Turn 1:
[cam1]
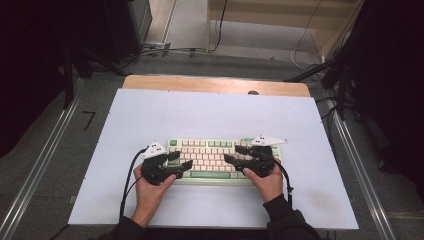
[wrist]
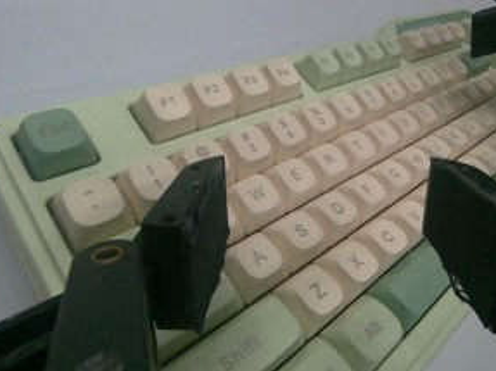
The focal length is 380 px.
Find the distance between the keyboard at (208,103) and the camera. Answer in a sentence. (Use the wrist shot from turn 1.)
Relative to the camera, the keyboard at (208,103) sits at a depth of 14.3 centimeters.
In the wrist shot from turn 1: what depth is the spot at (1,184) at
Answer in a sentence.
From where the picture was taken, the spot at (1,184) is about 11.7 centimeters away.
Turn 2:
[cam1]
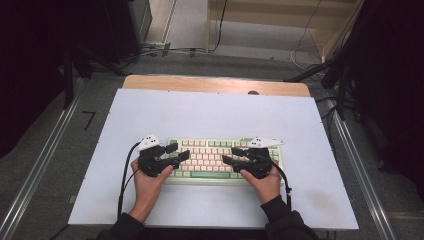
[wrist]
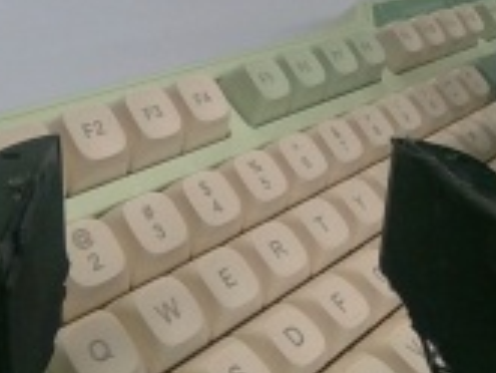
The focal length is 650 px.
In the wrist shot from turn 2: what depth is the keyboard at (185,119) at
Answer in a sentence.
The distance between the lens and the keyboard at (185,119) is 17.5 centimeters.
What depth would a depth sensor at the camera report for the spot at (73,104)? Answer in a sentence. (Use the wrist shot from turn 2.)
From the lens, the spot at (73,104) is about 16.1 centimeters away.
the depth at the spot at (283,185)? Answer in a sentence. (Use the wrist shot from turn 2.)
The camera sees the spot at (283,185) at a depth of 17.7 centimeters.
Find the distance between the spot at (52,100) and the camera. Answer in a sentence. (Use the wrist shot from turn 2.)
From the look of it, the spot at (52,100) is 20.9 centimeters from the camera.
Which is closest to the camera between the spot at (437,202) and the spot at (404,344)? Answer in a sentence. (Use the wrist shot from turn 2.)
In the depth comparison of the spot at (437,202) and the spot at (404,344), the closer one is the spot at (437,202).
